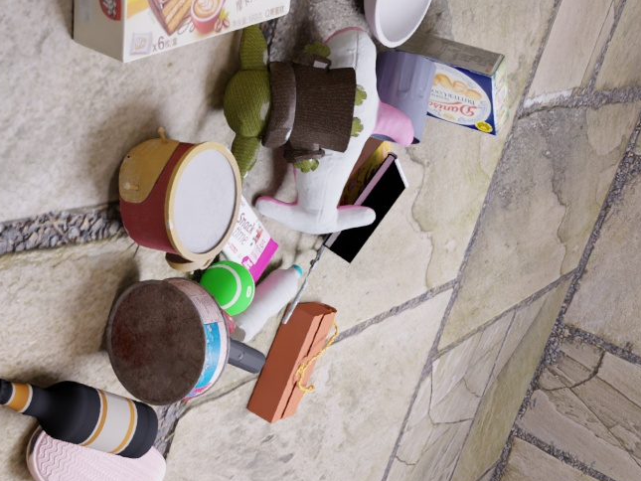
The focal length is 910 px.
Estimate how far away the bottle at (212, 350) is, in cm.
104.6
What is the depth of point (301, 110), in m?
0.93
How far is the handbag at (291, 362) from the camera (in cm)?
135.0
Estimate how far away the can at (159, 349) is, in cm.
95.2
